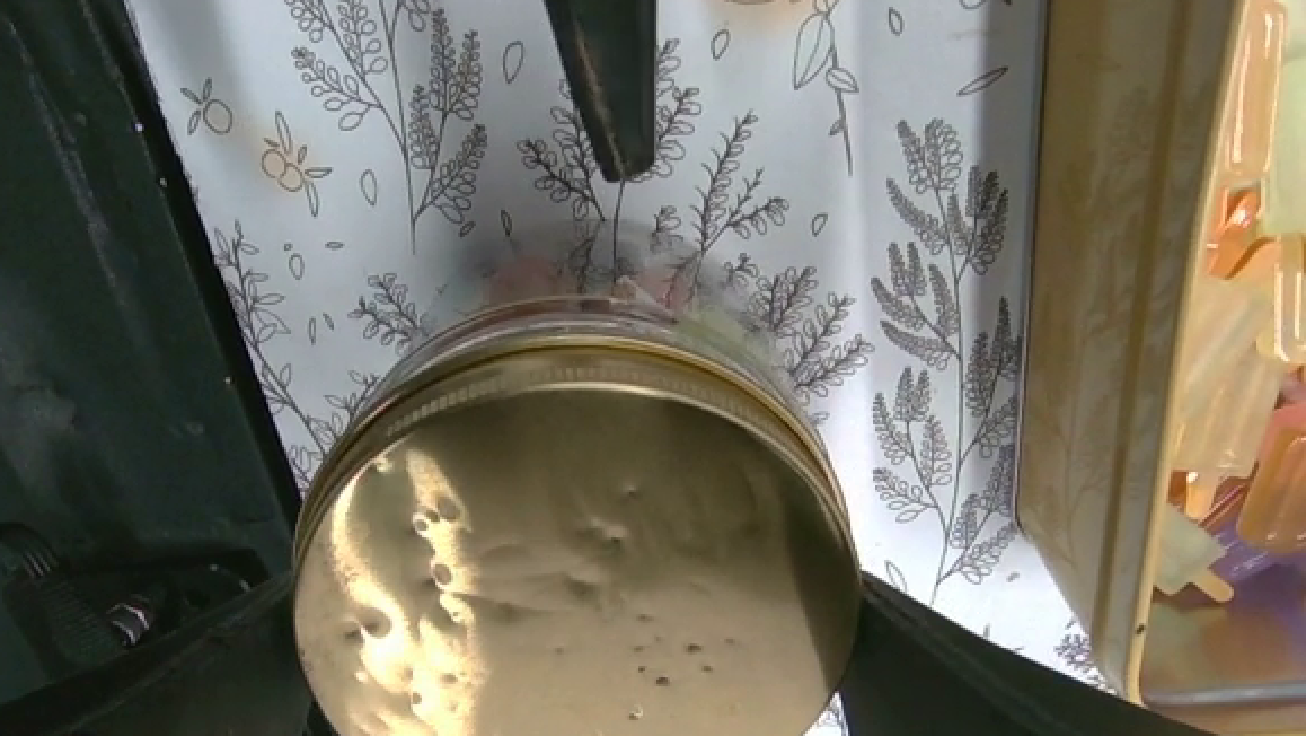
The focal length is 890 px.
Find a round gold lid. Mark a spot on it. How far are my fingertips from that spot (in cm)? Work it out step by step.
Where the fingertips would meet: pixel (576, 591), depth ≈ 14.9 cm
Round gold lid: pixel (576, 603), depth ≈ 12.2 cm
Ahead = object depth − fingertip depth = 12.2 − 14.9 = -2.7 cm
Right of the fingertips ≈ 0.0 cm
Down from the fingertips ≈ -0.2 cm
Total distance = √(ahead² + right² + down²) = √((-2.7)² + 0.0² + (-0.2)²) = 2.7 cm
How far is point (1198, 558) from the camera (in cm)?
17.8
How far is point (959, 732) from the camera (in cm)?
9.8
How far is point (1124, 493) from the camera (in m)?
0.140
